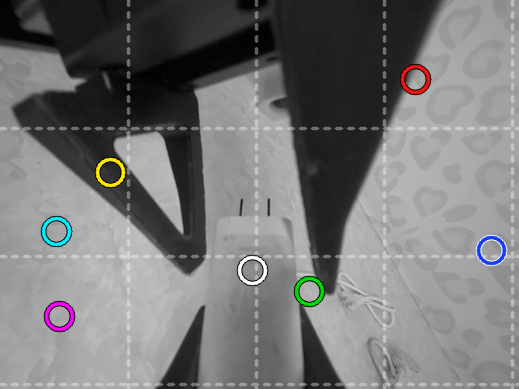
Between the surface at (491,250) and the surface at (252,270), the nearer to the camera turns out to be the surface at (252,270).
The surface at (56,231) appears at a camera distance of 22 cm.
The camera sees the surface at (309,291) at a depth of 37 cm.
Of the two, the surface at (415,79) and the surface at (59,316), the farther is the surface at (415,79).
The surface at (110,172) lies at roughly 7 cm from the camera.
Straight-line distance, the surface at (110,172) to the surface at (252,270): 5 cm.
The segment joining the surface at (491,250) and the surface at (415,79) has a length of 36 cm.
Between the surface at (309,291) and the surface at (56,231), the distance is 35 cm.
